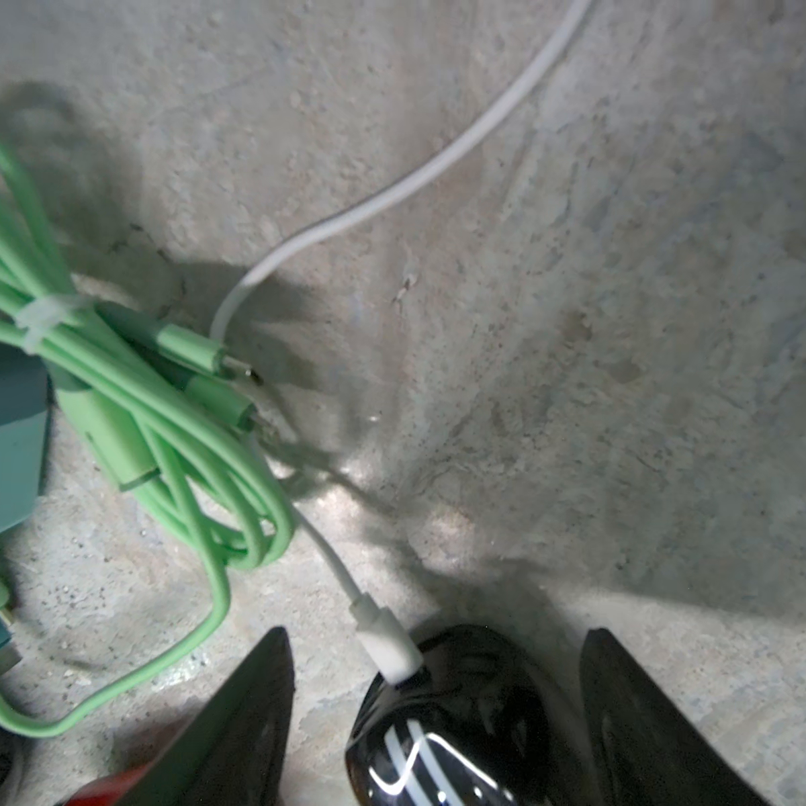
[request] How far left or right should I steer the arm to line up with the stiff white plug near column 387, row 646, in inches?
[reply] Left: 0.4 inches.
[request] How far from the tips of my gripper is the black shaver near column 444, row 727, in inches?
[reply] 0.6 inches.
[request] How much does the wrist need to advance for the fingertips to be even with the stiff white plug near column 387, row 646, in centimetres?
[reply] 0.8 centimetres.
